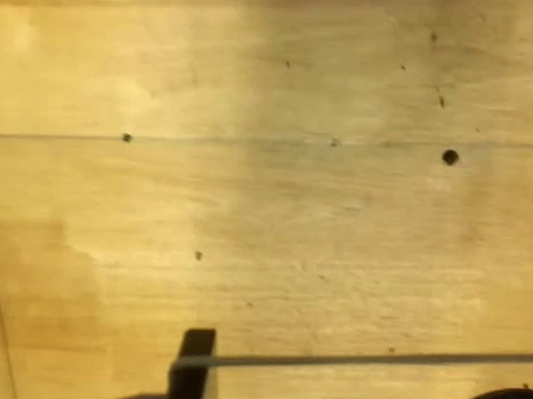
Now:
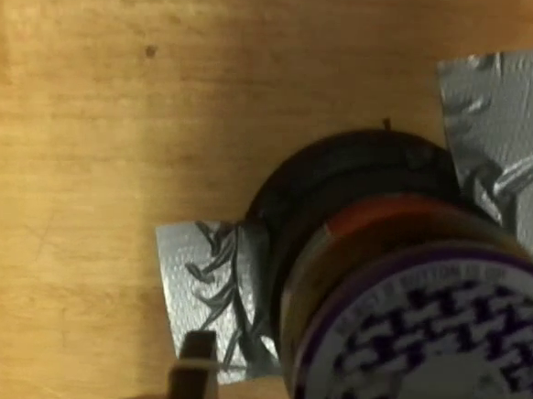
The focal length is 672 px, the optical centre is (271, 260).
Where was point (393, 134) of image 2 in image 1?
[529, 392]
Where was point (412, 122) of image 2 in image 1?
out of view
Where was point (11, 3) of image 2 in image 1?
[315, 324]
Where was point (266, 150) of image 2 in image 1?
[454, 397]
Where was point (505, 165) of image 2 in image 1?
out of view
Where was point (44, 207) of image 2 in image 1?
out of view
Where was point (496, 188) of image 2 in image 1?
out of view
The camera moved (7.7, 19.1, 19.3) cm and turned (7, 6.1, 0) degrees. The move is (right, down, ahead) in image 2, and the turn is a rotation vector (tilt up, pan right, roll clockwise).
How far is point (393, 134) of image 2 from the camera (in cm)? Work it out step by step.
Match in image 1: (529, 392)
Lens distortion: small
Corrected for the turn = (529, 392) rotated by (-7, -6.1, 0) degrees = (456, 474)
Parallax in y = 474 - 134 = 340 px
Pixels from centre = 474 - 260 = 214 px
Depth = (focal length · move down - pixels from centre · move ahead) / parallax = (672 · 19.1 - 214 · 19.3) / 340 = (12835.2 - 4130.2) / 340 = 8705 / 340 = 25.6 cm
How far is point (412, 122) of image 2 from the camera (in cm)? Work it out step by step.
Match in image 1: out of view, so can't triangulate
Estimated depth ≈ 25.6 cm
